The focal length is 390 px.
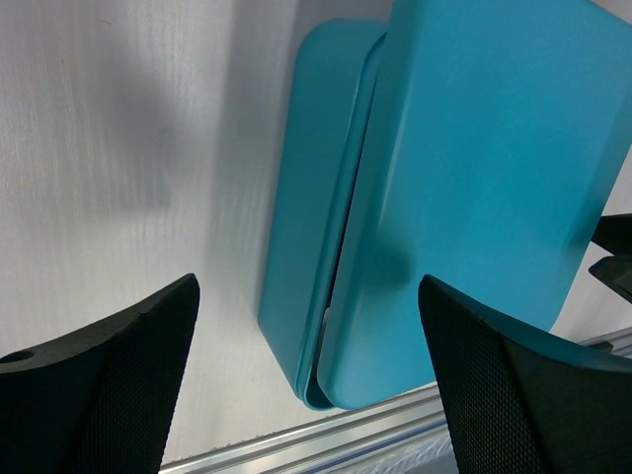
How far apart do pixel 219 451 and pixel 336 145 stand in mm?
238

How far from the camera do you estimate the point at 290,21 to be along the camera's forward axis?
16.3 cm

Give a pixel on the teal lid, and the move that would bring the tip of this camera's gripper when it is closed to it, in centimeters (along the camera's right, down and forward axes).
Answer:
[494,178], offset (7.7, -4.4, 1.2)

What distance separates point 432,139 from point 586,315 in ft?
1.529

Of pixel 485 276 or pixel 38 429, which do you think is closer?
pixel 38 429

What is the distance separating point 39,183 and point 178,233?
5.8 cm

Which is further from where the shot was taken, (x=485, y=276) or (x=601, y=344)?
(x=601, y=344)

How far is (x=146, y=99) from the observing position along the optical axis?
0.152 meters

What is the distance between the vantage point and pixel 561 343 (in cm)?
8.6

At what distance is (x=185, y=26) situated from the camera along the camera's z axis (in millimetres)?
147

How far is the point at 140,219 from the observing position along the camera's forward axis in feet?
0.568

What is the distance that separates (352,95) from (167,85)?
0.074 metres

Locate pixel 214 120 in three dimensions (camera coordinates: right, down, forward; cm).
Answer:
(-4.5, -5.1, 16.8)

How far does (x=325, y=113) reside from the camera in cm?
15.5

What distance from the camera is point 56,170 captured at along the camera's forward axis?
0.490 ft

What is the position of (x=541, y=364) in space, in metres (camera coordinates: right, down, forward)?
(0.042, 0.024, 0.072)

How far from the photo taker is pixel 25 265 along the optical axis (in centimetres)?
16.0

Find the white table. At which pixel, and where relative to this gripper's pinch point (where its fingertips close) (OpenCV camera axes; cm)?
[129, 148], offset (-7.3, -5.5, 0.9)

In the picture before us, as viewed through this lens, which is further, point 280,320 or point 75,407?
point 280,320
